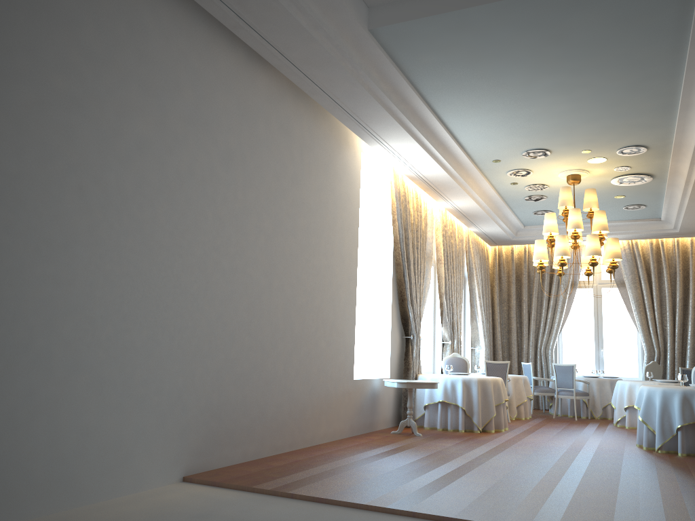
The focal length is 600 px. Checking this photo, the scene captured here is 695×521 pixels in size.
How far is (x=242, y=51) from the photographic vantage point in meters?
6.20

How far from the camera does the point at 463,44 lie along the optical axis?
6.25 m

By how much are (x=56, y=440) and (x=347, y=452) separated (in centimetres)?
356

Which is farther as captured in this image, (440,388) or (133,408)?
(440,388)

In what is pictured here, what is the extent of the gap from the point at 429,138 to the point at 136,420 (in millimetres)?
5607

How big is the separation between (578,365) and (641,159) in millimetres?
12782

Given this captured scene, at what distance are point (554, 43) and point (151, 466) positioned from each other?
5522 millimetres

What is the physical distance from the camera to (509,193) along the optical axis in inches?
458

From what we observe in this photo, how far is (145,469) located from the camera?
4.78 m

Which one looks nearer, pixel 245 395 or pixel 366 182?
pixel 245 395

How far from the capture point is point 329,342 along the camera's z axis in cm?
773

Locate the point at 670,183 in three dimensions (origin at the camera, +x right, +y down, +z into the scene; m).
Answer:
(5.63, -1.34, 10.48)

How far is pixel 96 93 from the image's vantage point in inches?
176

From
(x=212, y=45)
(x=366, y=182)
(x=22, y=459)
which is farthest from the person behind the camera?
(x=366, y=182)

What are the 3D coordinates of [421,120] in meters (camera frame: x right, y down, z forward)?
(0.99, -1.88, 8.08)

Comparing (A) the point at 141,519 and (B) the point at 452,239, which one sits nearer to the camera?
(A) the point at 141,519

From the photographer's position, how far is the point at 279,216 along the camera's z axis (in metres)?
6.73

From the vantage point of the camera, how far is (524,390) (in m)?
12.0

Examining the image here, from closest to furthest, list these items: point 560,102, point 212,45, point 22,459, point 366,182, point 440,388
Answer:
1. point 22,459
2. point 212,45
3. point 560,102
4. point 440,388
5. point 366,182

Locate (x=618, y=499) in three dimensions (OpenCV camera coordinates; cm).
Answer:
(222, 196, 492)

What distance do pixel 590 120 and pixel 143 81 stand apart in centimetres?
584

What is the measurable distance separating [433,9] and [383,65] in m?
1.02

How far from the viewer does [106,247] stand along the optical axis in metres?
4.51
